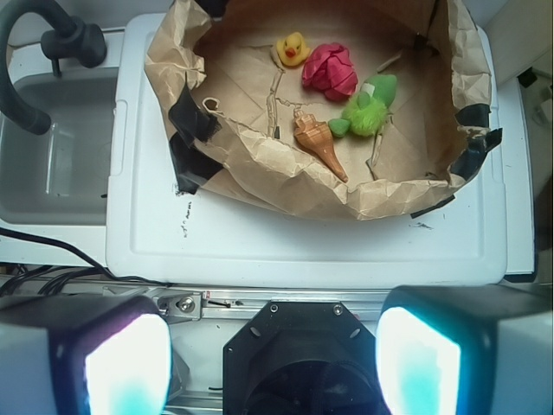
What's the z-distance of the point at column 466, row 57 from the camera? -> 19.4 cm.
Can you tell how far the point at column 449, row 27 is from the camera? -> 20.0 cm.
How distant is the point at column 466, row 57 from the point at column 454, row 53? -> 0.9 cm.
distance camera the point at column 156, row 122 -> 29.6 cm.
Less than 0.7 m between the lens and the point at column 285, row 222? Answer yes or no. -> Yes.
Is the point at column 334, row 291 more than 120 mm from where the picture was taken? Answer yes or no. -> Yes.
